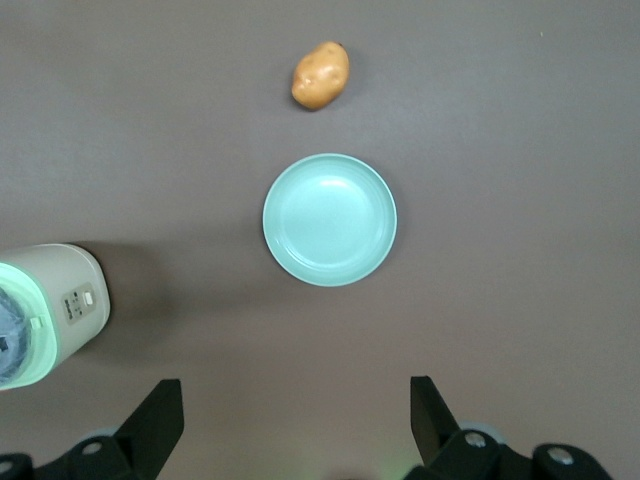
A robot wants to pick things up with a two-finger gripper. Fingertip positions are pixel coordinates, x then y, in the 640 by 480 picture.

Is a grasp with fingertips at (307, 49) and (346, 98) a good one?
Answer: Yes

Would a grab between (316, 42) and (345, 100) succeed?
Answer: Yes

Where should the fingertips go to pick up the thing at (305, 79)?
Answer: [[302, 52], [339, 104]]

